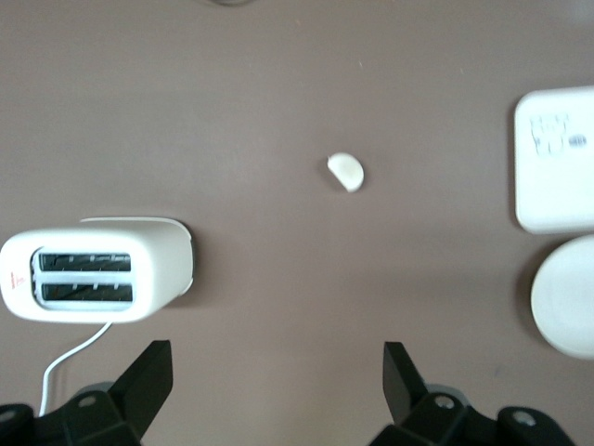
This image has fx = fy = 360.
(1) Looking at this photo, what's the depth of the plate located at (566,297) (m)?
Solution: 0.591
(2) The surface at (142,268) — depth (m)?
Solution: 0.475
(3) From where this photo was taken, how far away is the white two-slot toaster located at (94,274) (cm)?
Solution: 51.3
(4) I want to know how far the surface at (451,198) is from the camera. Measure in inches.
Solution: 23.5
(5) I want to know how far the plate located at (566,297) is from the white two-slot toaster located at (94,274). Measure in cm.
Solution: 74.4
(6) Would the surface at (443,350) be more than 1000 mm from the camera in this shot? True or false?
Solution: False.
